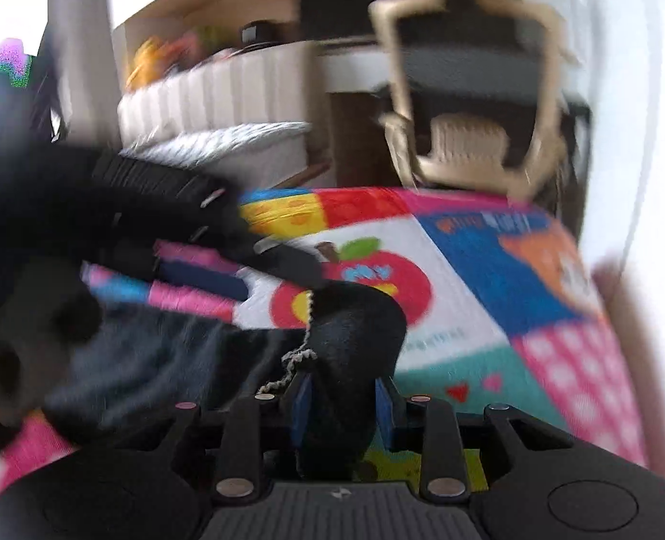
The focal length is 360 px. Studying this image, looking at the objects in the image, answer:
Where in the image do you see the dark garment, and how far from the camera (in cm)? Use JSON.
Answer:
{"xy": [356, 337], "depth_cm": 13.5}

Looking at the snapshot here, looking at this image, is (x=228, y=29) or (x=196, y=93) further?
(x=228, y=29)

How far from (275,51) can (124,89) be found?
1318 millimetres

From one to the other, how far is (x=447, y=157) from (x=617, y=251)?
52.2cm

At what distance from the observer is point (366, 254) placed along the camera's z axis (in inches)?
12.95

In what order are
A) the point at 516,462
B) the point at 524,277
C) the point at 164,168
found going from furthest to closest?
the point at 524,277
the point at 164,168
the point at 516,462

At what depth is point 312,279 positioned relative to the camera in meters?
0.142

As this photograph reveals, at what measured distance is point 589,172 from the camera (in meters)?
0.700

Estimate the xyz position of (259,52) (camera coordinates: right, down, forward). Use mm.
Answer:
(-295, -884, 1237)

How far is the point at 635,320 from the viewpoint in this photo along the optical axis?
1.015ft

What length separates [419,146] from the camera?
0.928 m

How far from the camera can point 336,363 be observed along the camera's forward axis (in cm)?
12.7

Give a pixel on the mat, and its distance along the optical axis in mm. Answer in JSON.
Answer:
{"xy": [505, 279], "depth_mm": 277}

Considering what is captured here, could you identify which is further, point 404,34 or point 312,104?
point 312,104

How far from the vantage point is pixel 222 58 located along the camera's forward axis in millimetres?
1458

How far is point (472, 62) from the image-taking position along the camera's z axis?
2.405ft

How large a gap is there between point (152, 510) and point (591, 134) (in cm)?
101.0

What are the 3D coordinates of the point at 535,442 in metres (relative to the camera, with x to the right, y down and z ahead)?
(0.049, 0.040, 0.068)

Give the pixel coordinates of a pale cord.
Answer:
(296, 361)

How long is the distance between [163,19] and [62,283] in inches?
102.47
